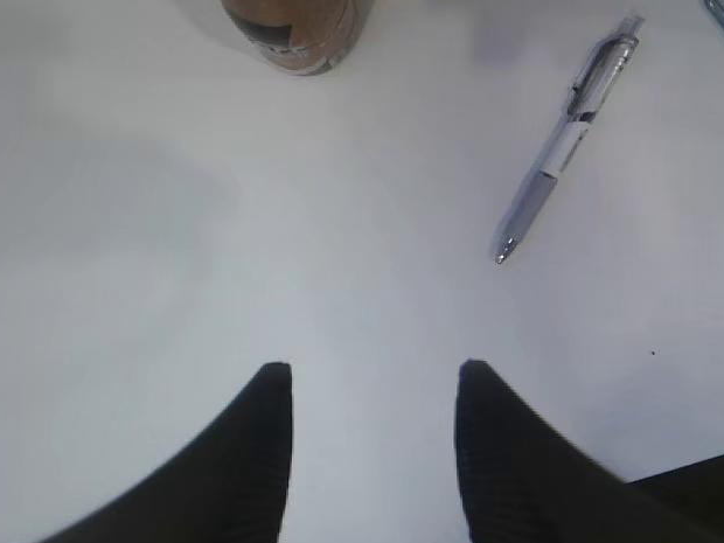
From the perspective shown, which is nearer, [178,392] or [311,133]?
[311,133]

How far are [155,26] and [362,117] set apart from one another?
0.129m

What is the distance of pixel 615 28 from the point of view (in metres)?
0.309

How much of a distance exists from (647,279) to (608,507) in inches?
11.30

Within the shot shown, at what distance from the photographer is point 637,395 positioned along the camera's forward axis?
334 millimetres

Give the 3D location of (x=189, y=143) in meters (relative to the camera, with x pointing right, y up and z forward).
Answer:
(-0.101, 0.075, 0.334)

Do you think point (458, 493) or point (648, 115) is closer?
point (648, 115)

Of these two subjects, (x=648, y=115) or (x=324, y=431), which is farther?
(x=324, y=431)

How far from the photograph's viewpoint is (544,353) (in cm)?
33.5

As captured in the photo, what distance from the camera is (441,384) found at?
34.2 centimetres

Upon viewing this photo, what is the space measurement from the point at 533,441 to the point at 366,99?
0.268 m

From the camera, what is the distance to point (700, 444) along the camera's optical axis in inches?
13.21

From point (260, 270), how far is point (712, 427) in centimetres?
27.5

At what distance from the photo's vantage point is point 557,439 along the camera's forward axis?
89 mm

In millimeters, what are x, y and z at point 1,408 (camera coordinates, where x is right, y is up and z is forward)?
(-225, -85, 366)

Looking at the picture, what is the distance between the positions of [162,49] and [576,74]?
233 millimetres

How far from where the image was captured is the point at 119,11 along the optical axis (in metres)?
0.328

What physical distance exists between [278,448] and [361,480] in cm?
26.7

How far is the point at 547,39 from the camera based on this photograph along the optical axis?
313 millimetres

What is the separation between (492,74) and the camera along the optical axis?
31.7 cm

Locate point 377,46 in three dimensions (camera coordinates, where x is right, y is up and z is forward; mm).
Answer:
(9, 127, 320)
